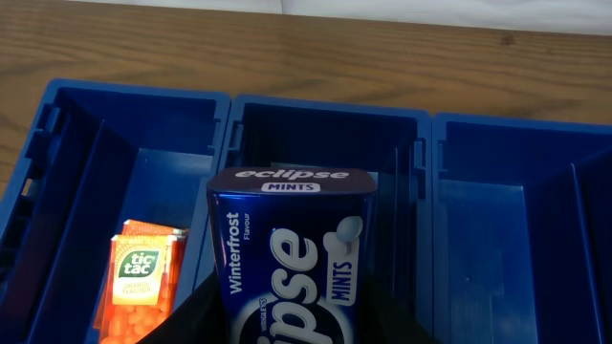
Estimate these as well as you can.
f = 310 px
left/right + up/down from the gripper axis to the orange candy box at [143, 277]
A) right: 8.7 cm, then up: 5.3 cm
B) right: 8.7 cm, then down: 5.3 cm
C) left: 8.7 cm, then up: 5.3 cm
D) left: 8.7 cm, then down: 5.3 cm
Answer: D
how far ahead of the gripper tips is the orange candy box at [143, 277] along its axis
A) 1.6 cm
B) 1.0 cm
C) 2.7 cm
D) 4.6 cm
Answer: D
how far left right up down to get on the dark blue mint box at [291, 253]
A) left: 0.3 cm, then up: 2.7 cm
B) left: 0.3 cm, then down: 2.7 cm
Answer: A
